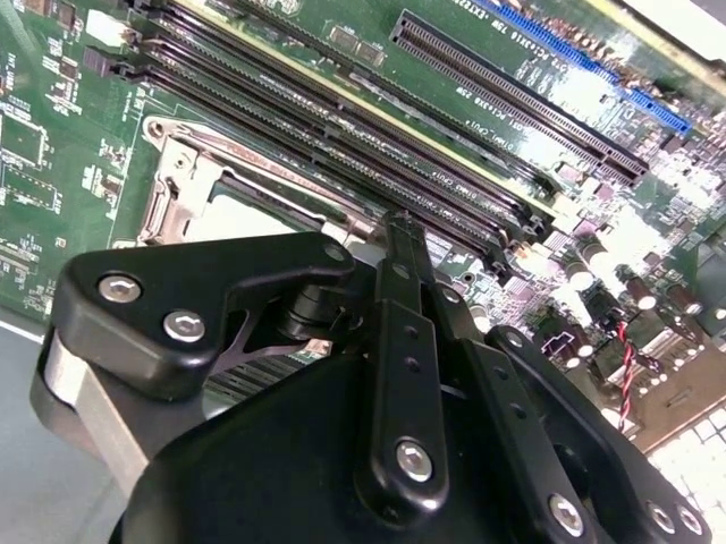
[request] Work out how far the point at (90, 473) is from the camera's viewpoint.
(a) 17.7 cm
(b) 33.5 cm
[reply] a
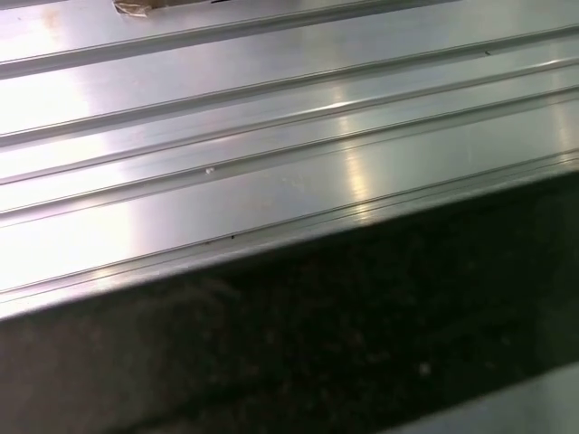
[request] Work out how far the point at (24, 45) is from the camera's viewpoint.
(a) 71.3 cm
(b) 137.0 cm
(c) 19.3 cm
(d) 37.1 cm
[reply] c
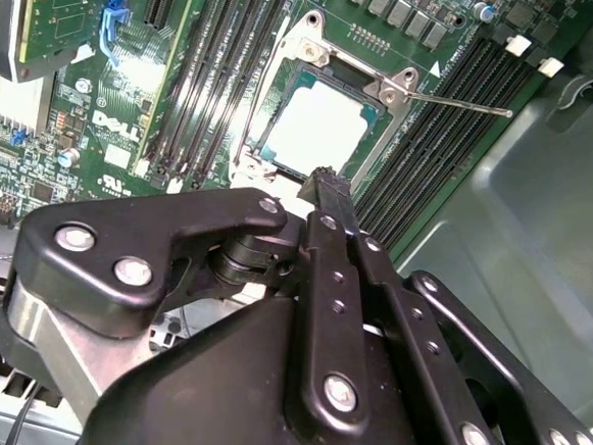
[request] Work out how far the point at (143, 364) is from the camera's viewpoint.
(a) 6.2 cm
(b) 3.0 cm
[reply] a
